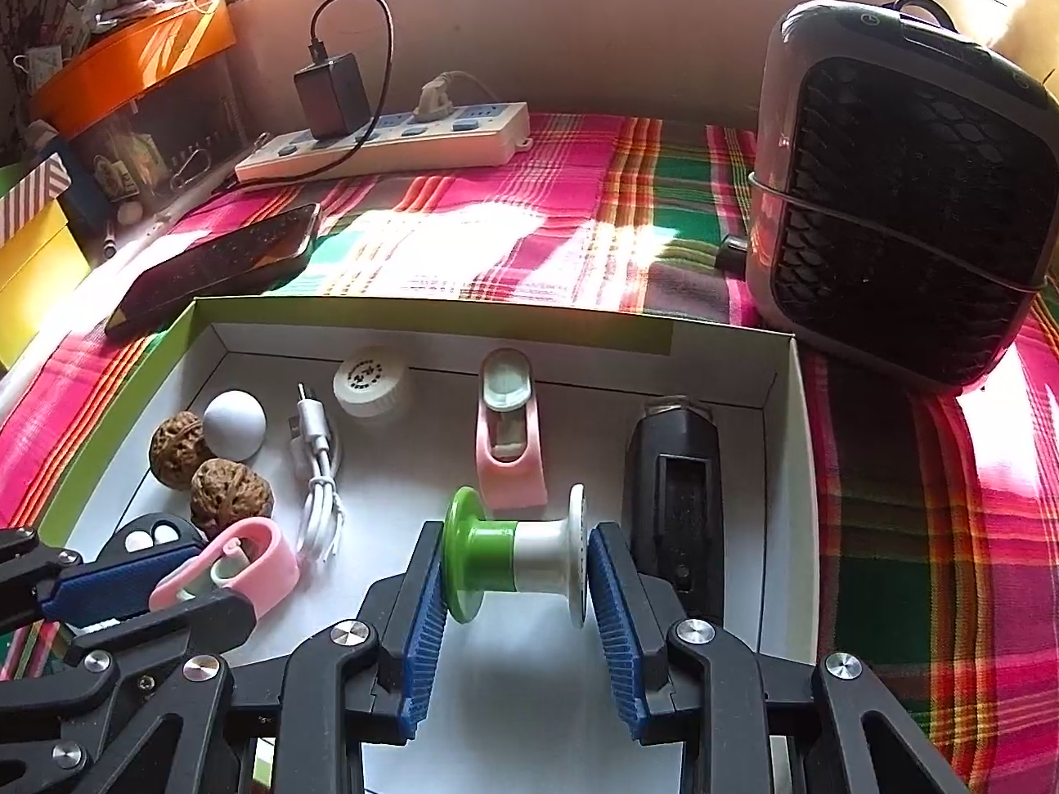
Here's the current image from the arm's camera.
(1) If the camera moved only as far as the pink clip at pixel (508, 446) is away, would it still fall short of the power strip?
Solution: Yes.
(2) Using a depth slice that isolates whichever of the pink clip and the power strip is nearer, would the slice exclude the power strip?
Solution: Yes.
